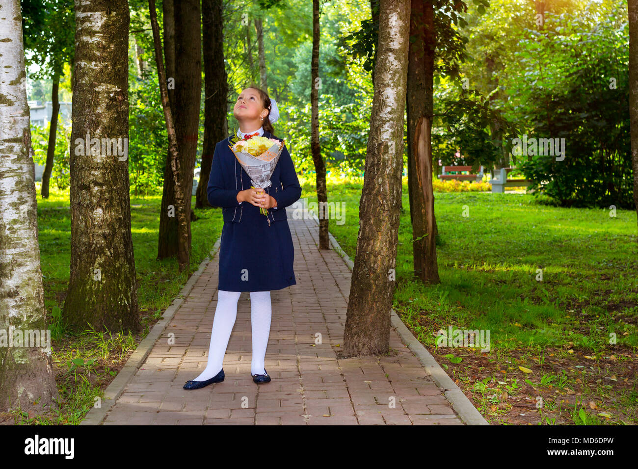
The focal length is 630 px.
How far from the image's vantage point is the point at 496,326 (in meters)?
6.98

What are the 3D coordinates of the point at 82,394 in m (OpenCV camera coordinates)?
(-1.76, 1.19, 4.67)

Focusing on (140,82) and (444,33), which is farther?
(140,82)

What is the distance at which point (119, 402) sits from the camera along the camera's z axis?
456cm

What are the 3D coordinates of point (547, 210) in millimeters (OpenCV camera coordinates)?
(7246, -771, 19953)

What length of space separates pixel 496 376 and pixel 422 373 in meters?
0.70

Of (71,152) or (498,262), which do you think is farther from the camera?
(498,262)

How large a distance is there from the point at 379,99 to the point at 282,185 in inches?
51.1

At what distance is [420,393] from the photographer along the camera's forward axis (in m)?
4.73

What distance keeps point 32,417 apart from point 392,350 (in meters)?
3.11

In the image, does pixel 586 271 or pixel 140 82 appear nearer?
pixel 586 271

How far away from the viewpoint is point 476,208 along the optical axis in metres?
21.0

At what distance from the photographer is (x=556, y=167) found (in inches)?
793

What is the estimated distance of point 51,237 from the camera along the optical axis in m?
14.3

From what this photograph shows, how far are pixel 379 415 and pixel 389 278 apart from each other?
1580 millimetres

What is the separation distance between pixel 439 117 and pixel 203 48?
10.7 m

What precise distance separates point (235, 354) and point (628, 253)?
8.76 m

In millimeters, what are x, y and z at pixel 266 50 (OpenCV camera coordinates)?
(-4347, -15325, 52312)

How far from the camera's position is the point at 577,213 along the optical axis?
1859cm

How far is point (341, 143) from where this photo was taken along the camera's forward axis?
18.6 metres

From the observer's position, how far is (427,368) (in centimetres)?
536
